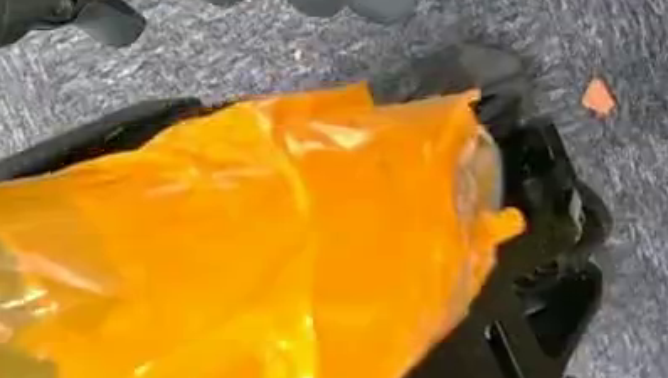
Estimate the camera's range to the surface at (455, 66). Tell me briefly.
About 673 mm from the camera.
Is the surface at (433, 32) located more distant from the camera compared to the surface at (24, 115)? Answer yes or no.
no
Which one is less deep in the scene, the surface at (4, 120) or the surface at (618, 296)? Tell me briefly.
Pretty sure it's the surface at (618, 296).
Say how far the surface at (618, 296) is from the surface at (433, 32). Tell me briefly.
Roughly 297 mm.
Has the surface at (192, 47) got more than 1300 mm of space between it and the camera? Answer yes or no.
no
